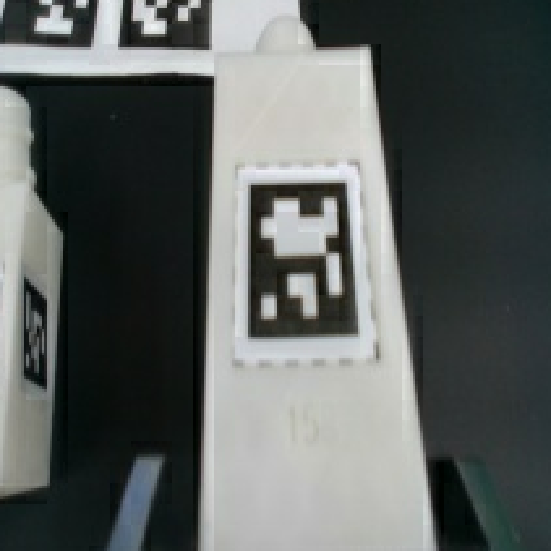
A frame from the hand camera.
(1) Give me the range from the camera to the spot at pixel <492, 304>.
a: 6.2 cm b: 18.4 cm c: 10.7 cm
Solution: b
(2) I'd like to know the distance between the spot at pixel <541, 137> and the spot at pixel <492, 304>.
a: 4.1 cm b: 7.1 cm c: 12.5 cm d: 2.3 cm
Solution: b
(3) Need depth of the spot at pixel <157, 369> from the camera.
a: 16.6 cm b: 9.2 cm c: 53.8 cm d: 29.8 cm
Solution: a
(4) Please report the distance between the lens and the spot at pixel <398, 202>.
a: 29.0 cm b: 13.4 cm c: 19.7 cm
Solution: c
(5) Next: depth of the spot at pixel <539, 113> minus depth of the spot at pixel <84, 231>.
a: 6.9 cm b: 3.7 cm
Solution: b
